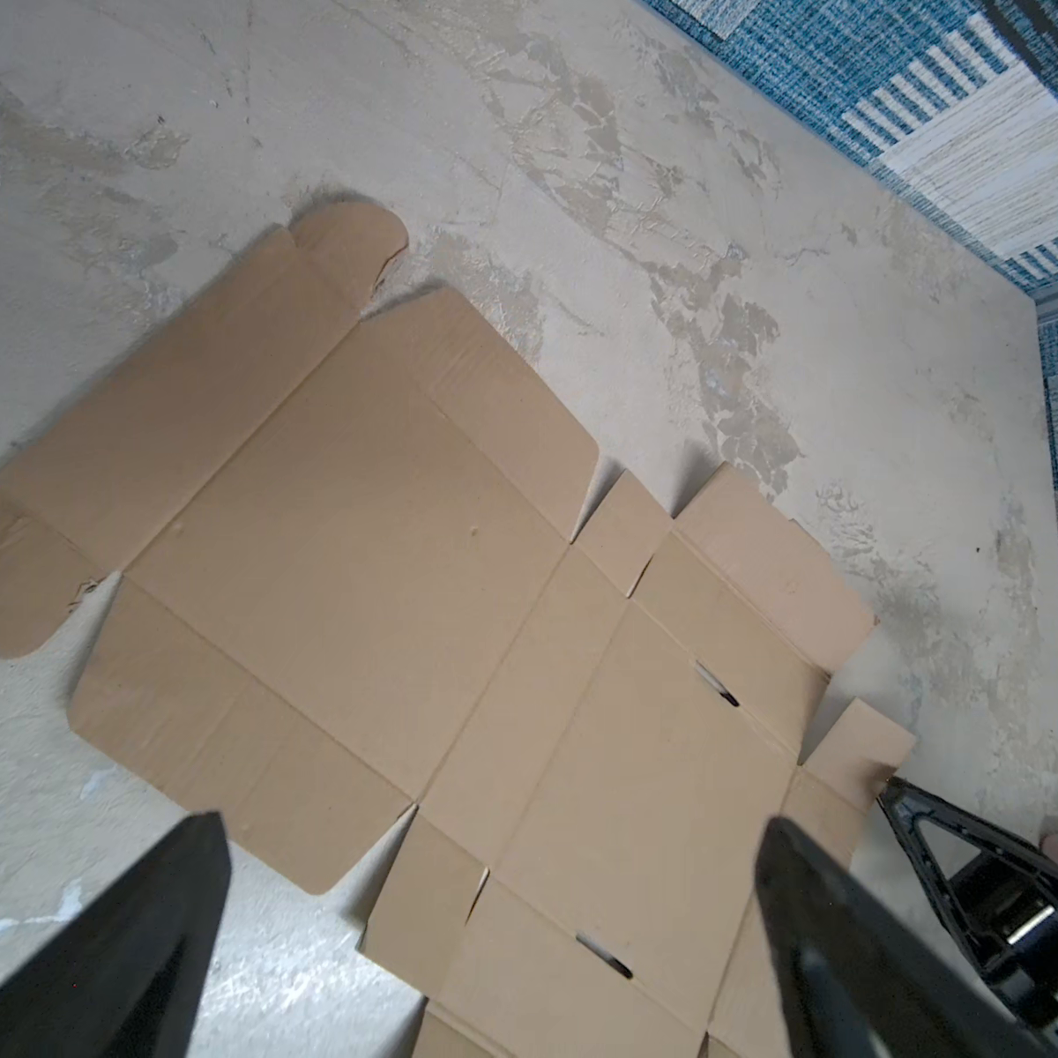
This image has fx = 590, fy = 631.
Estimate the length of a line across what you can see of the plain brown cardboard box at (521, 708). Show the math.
Real span ≈ 41.1 cm
Opposite edges: (132, 355), (751, 918)
Span in pixels = √((751 − 132)² + (918 − 355)²) = 837 px
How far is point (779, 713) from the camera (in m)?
0.37
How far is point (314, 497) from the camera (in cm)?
25.4
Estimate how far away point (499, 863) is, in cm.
27.1
